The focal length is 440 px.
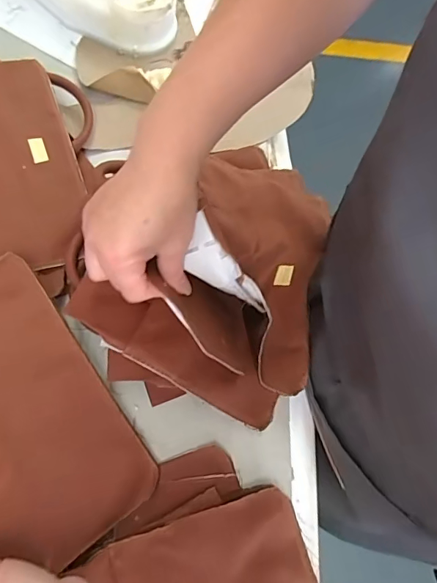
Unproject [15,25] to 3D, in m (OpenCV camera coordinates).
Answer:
(-0.269, -0.349, 0.546)

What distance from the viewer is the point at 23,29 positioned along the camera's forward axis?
0.546 m

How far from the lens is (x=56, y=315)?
388mm

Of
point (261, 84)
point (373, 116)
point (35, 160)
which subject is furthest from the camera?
point (373, 116)

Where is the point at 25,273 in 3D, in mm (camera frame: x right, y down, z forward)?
(-179, -16, 385)

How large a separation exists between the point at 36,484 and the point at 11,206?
0.252 meters

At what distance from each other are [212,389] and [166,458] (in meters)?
0.075

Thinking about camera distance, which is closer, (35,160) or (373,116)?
(35,160)

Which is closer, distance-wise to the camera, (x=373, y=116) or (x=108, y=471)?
(x=108, y=471)

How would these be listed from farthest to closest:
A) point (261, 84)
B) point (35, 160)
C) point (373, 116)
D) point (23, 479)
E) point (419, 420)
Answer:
1. point (373, 116)
2. point (35, 160)
3. point (23, 479)
4. point (261, 84)
5. point (419, 420)

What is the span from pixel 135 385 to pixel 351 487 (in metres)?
0.203

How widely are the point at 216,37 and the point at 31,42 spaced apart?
15.35 inches

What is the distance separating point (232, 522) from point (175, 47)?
0.548 m

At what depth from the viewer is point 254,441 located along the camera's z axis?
419mm

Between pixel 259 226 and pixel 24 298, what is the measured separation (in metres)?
0.249

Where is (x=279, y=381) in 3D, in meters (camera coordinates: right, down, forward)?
(0.049, 0.079, 0.400)

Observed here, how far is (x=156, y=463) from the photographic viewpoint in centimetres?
38.9

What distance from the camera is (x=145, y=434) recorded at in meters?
0.401

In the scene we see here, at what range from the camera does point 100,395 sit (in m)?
0.386

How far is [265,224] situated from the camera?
484mm

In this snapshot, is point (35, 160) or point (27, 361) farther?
point (35, 160)

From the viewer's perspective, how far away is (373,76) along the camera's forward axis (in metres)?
0.487

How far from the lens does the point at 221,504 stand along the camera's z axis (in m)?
0.378
